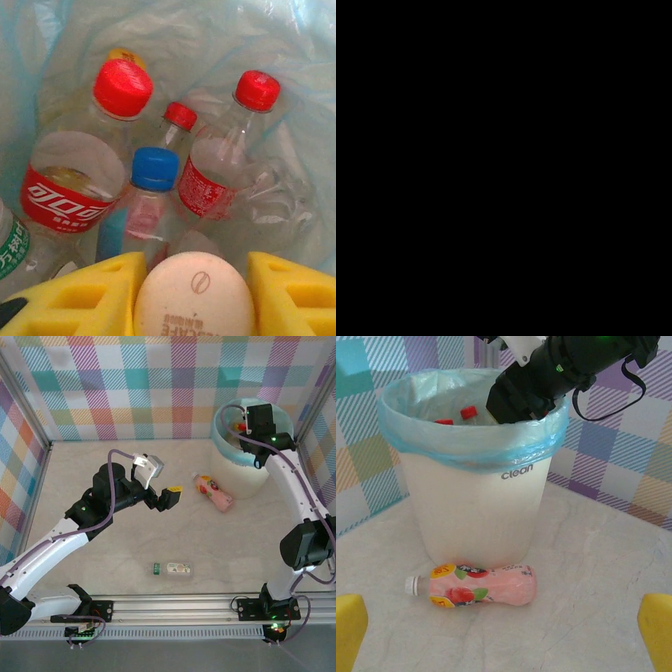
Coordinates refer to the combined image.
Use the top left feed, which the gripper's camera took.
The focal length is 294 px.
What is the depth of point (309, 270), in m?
0.077
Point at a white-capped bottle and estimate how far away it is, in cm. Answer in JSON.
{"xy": [195, 299], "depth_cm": 6.9}
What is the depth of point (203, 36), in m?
0.218
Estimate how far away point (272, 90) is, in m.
0.207
